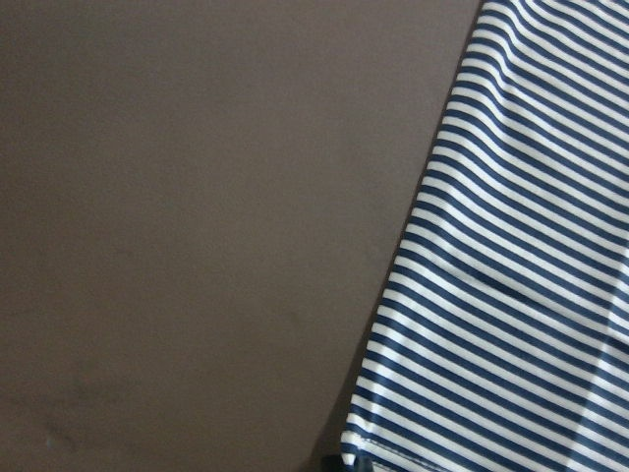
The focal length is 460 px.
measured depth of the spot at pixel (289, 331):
0.160 meters.
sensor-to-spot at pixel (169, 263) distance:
0.160 meters.
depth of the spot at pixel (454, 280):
0.166 meters.
